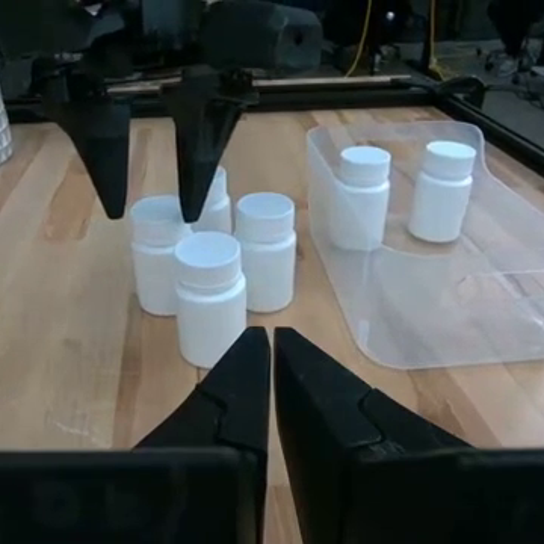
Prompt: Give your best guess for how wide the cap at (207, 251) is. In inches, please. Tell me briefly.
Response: Something like 1.3 inches.

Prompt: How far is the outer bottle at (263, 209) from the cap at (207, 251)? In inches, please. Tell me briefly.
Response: 2.2 inches

